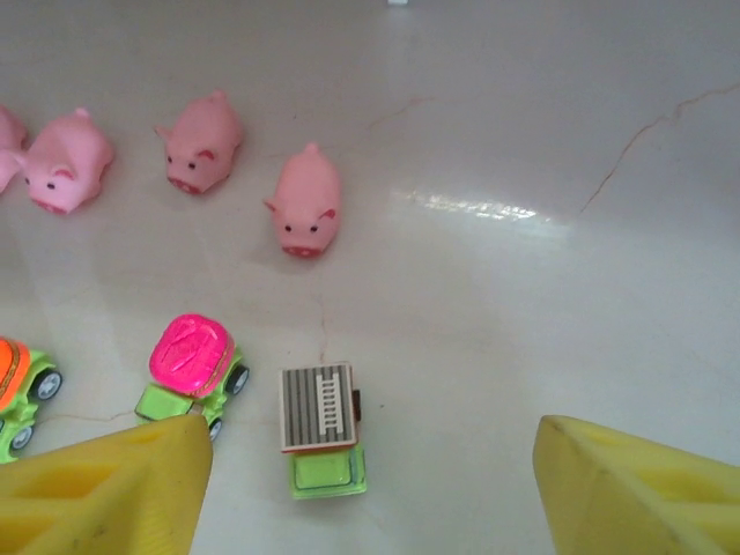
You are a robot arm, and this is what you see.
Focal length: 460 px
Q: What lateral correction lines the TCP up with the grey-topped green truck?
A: 18 mm to the left to line up with the grey-topped green truck.
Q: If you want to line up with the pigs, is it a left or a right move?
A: Left, I think.
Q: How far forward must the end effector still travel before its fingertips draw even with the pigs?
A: 120 mm along the approach axis.
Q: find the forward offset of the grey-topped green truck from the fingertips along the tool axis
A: 51 mm.
